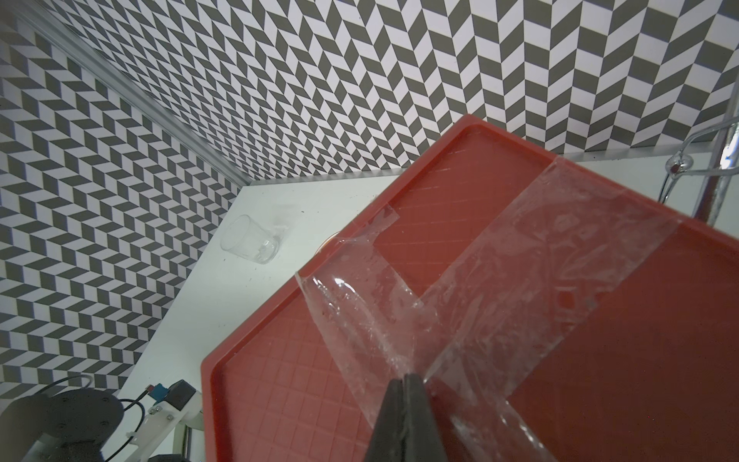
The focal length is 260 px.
The nearer to the camera, of the point at (249,131) and the point at (197,27), is the point at (197,27).
The z-distance from the camera to the point at (307,45) is 379 millimeters.
From where the picture was taken, the point at (403,249) is about 149 millimeters away.
From the point at (403,249) to the point at (249,131) it is 613 millimeters.
The photo places the point at (676,345) at a depth of 89 millimeters.
